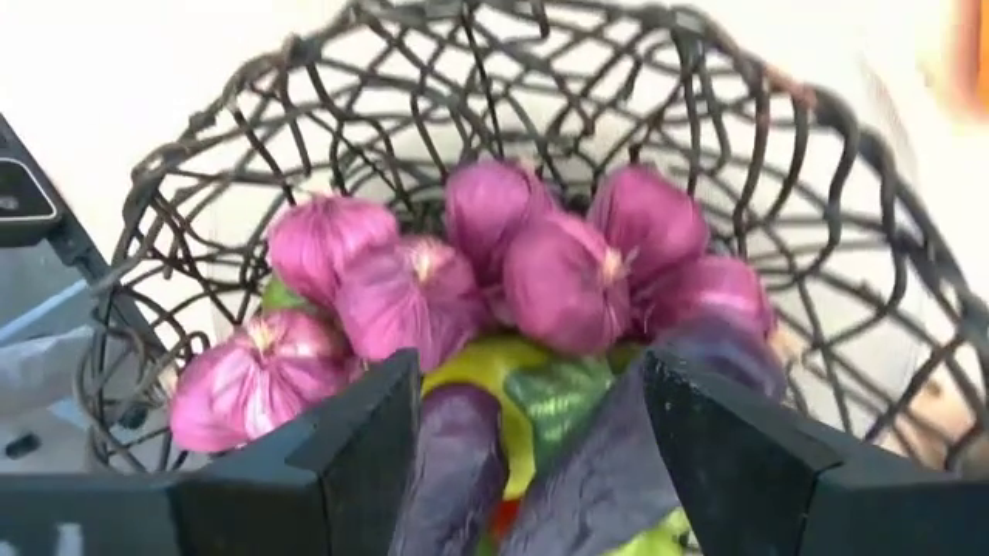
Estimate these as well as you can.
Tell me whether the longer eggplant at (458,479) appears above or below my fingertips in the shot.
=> below
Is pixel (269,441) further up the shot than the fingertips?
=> no
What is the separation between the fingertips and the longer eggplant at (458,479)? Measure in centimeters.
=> 7.0 cm
